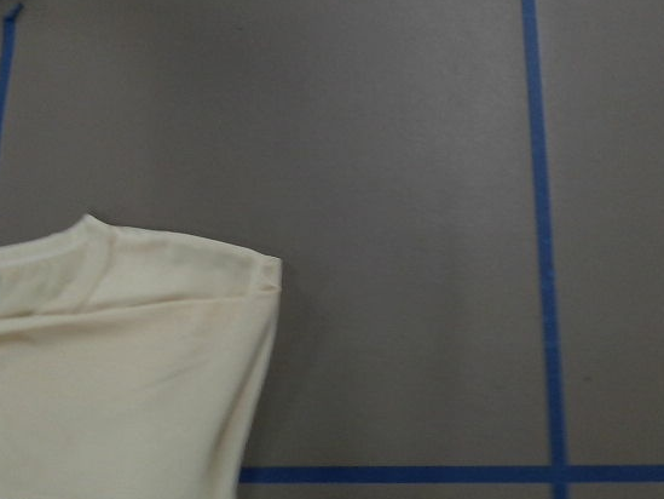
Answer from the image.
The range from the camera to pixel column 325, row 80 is 41 centimeters.
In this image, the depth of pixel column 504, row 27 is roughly 41 centimeters.
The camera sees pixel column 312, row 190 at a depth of 39 centimeters.
